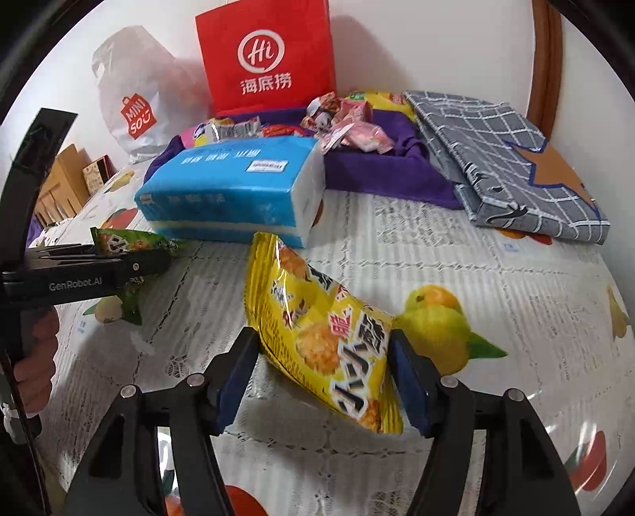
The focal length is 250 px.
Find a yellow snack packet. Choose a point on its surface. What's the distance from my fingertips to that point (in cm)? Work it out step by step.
Where the fingertips would meet: pixel (324, 337), depth ≈ 12.9 cm
Yellow snack packet: pixel (328, 337), depth ≈ 9.7 cm
Forward = object depth − fingertip depth = 9.7 − 12.9 = -3.2 cm
Right of the fingertips ≈ 0.1 cm
Down from the fingertips ≈ -0.9 cm
Distance = √(forward² + right² + down²) = √((-3.2)² + 0.1² + (-0.9)²) = 3.3 cm
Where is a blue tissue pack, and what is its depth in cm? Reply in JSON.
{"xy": [238, 191], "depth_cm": 14.4}
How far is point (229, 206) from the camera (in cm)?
15.4
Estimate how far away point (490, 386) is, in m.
0.101
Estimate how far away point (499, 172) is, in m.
0.197
